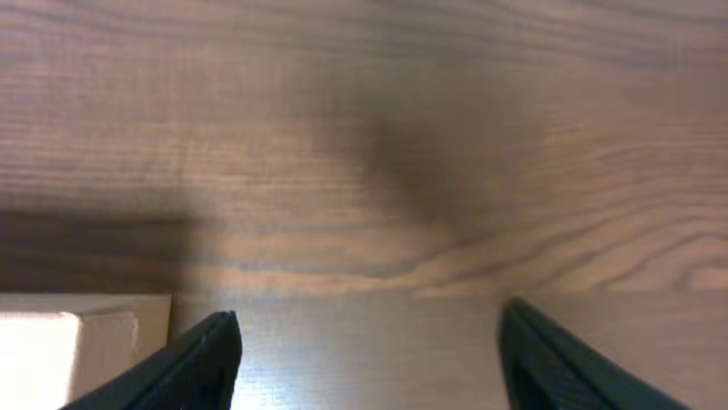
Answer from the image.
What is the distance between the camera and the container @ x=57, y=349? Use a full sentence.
In this image, the depth of the container @ x=57, y=349 is roughly 14.9cm.
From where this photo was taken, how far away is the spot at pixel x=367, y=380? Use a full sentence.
From the viewpoint of this photo, the spot at pixel x=367, y=380 is 25.5cm away.
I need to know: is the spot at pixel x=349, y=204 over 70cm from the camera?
No
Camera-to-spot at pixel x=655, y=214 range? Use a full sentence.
The distance between the camera and the spot at pixel x=655, y=214 comes out to 30.1cm.
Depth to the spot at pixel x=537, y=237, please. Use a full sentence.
From the viewpoint of this photo, the spot at pixel x=537, y=237 is 28.7cm away.
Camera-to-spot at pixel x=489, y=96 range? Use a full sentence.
In this image, the depth of the spot at pixel x=489, y=96 is roughly 30.5cm.
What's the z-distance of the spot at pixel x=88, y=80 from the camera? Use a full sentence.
The spot at pixel x=88, y=80 is at a depth of 27.2cm.
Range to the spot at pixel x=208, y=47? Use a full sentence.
From the lens, the spot at pixel x=208, y=47 is about 28.7cm away.
